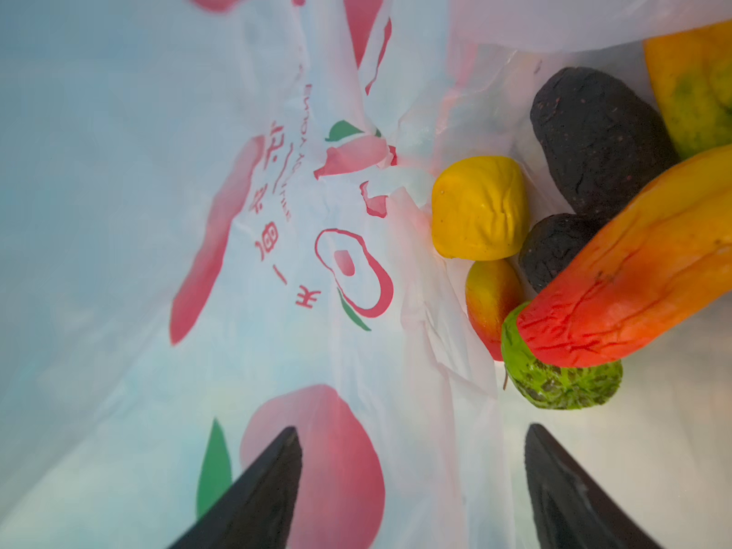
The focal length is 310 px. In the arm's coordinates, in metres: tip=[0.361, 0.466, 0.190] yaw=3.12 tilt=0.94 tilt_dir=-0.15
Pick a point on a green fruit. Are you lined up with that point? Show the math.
Green fruit: at (561, 379)
Where the gripper would land, going straight down: (547, 350)
Offset right in the picture ≈ -0.005 m (measured parallel to the ground, though from here the point appears right of the landing spot)
Offset up in the picture ≈ -0.035 m
Picture right, in the arm's axes = (cos(yaw), sin(yaw)) = (cos(3.12), sin(3.12)) = (-1.000, 0.022)
Picture up, in the arm's axes = (-sin(yaw), cos(yaw)) = (-0.022, -1.000)
Move = offset right × picture right + offset up × picture up = -0.005 × (-1.000, 0.022) + (-0.035) × (-0.022, -1.000) = (0.006, 0.035) m
Goal = tip + move = (0.361, 0.466) + (0.006, 0.035) = (0.367, 0.501) m
Distance to move = √(0.006² + 0.035²) = 0.036 m
Lined up (within 0.02 m)? 0.036 ≥ 0.02, so no
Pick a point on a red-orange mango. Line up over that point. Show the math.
Red-orange mango: at (660, 251)
Where the gripper would land, going straight down: (547, 350)
Offset right in the picture ≈ 0.028 m
Offset up in the picture ≈ 0.050 m
Picture right, in the arm's axes = (cos(yaw), sin(yaw)) = (cos(3.12), sin(3.12)) = (-1.000, 0.022)
Picture up, in the arm's axes = (-sin(yaw), cos(yaw)) = (-0.022, -1.000)
Move = offset right × picture right + offset up × picture up = 0.028 × (-1.000, 0.022) + 0.050 × (-0.022, -1.000) = (-0.029, -0.049) m
Goal = tip + move = (0.361, 0.466) + (-0.029, -0.049) = (0.332, 0.417) m
Distance to move = √((-0.029)² + (-0.049)²) = 0.057 m
Lined up to begin with (within 0.02 m)? 0.057 ≥ 0.02, so no
